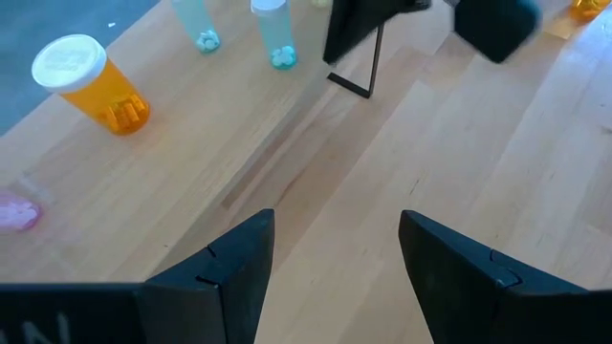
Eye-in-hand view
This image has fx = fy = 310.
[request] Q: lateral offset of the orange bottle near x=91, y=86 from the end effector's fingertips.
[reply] Left 16.0 cm.
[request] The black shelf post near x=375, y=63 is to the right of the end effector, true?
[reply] Yes.
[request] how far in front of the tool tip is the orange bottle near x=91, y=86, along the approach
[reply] 12.2 cm.
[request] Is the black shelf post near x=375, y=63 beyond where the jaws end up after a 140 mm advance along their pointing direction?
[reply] Yes.
